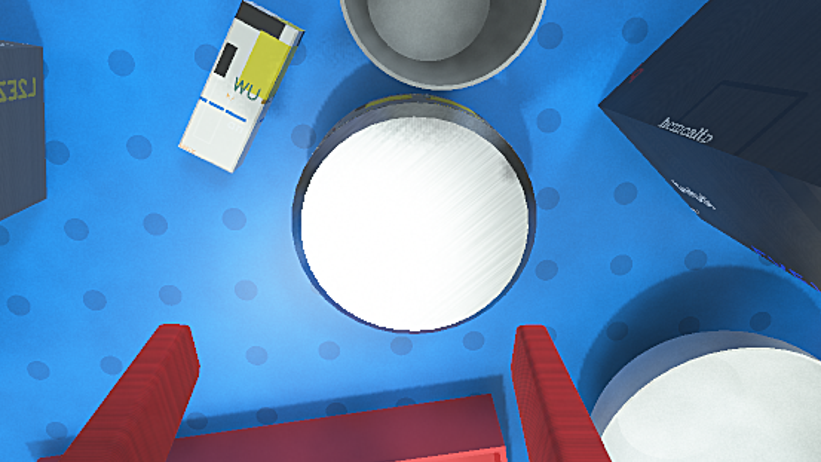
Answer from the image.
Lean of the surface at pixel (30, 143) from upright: 0 deg
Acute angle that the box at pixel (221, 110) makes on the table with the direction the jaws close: 62 deg
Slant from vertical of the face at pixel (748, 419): 58 deg
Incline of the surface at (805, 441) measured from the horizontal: 55 deg
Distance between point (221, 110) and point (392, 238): 0.07 m
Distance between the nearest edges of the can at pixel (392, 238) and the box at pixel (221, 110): 0.02 m
